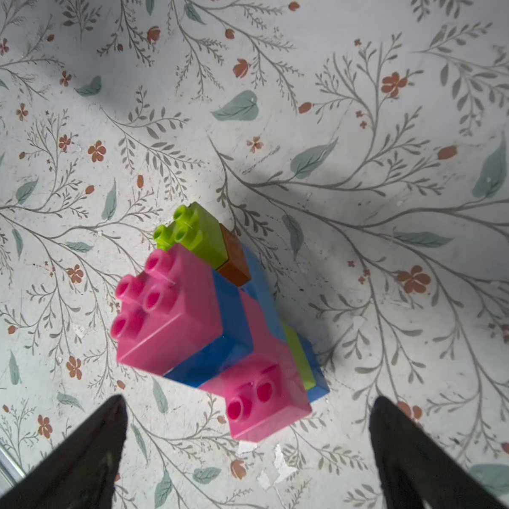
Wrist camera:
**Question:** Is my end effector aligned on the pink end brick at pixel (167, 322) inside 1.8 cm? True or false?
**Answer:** false

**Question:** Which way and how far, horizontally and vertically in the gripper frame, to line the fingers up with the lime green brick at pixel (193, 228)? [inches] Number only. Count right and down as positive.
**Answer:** (-1.2, -1.3)

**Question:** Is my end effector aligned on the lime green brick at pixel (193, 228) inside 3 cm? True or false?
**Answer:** false

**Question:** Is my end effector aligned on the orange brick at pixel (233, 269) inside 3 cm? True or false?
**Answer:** true

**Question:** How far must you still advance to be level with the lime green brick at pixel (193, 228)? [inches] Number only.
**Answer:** 2.7

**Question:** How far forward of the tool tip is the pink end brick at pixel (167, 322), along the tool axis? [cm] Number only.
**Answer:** 0.7

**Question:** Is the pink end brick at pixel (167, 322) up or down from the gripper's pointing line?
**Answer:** up

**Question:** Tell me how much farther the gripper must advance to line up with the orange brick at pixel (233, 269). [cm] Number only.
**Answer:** 6.4

